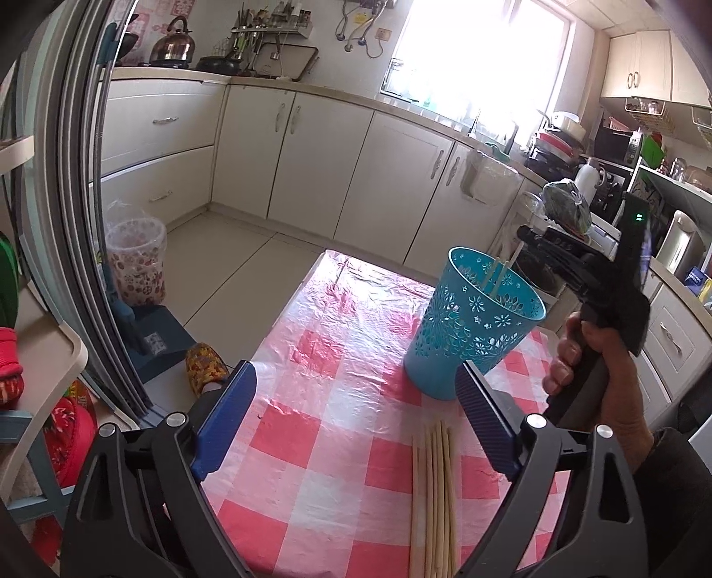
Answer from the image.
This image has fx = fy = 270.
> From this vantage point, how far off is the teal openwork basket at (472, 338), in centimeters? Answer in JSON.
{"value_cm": 25.4}
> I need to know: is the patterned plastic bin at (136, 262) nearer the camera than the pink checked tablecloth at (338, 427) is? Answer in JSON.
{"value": false}
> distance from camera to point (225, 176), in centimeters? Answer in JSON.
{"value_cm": 124.9}
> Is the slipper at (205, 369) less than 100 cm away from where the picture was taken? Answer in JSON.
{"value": true}
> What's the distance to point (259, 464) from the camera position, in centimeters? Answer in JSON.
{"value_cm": 19.2}
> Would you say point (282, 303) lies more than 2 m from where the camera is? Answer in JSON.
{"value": false}
